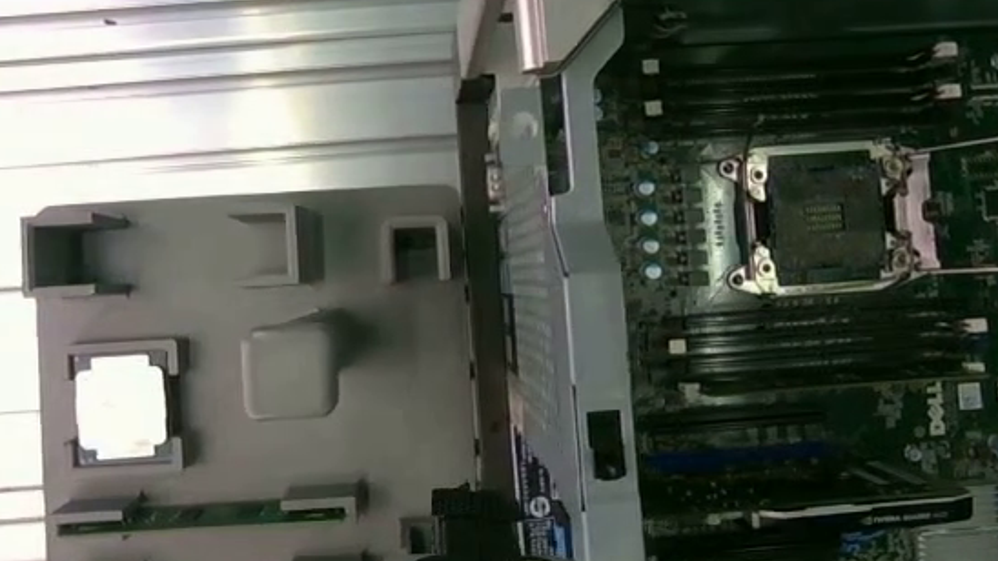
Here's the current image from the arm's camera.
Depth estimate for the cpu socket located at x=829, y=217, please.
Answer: 0.361 m.
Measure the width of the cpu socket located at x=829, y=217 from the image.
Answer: 0.091 m.
